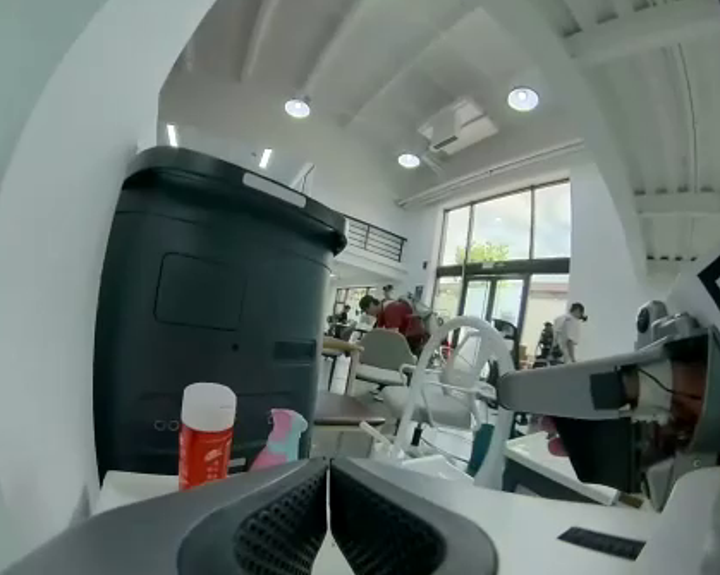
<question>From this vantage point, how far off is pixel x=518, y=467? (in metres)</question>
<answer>0.699 m</answer>
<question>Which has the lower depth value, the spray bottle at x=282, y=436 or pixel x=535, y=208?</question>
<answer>The spray bottle at x=282, y=436</answer>
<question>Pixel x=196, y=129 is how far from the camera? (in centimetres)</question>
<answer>447.9 cm</answer>
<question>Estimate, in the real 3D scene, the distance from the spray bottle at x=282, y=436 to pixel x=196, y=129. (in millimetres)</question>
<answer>6333 mm</answer>
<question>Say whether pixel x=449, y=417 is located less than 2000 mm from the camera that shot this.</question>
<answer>Yes</answer>
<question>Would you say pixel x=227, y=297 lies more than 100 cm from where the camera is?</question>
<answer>No</answer>
